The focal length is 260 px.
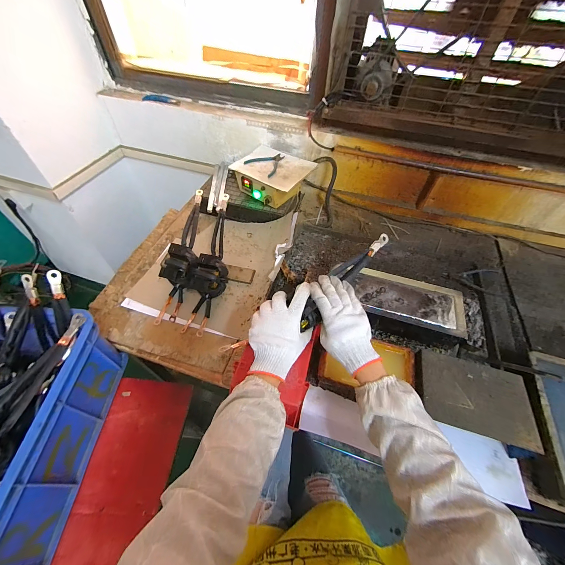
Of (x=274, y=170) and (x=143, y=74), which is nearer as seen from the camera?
(x=274, y=170)

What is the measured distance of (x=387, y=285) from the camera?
26.32 inches

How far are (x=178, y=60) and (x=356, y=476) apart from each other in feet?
5.735

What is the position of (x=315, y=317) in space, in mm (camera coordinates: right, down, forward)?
(61, 65, 475)

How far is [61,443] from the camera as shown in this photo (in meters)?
0.493

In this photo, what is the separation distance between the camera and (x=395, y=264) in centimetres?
81.2

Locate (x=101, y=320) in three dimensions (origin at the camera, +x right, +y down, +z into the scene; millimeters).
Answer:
(-487, 103, 691)

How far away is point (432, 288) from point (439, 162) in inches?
18.40

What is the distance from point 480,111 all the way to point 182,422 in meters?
1.161

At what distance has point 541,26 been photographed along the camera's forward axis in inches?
24.60

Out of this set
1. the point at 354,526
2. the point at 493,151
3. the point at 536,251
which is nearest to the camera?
the point at 354,526

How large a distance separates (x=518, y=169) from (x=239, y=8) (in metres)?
0.987

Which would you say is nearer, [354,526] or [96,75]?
[354,526]

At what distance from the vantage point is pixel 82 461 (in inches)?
21.29

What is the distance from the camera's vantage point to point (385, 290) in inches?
25.99

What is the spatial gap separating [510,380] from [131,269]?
0.994 m

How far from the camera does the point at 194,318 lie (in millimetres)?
705

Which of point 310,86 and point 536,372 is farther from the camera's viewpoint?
point 310,86

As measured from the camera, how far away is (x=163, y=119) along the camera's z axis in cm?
105.1

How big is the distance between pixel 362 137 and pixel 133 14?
86.2cm

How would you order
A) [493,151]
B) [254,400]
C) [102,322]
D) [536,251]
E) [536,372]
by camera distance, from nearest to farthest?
1. [254,400]
2. [536,372]
3. [102,322]
4. [493,151]
5. [536,251]

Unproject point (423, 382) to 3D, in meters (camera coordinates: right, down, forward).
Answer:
(0.284, 0.201, 0.518)

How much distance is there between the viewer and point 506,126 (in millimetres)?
746
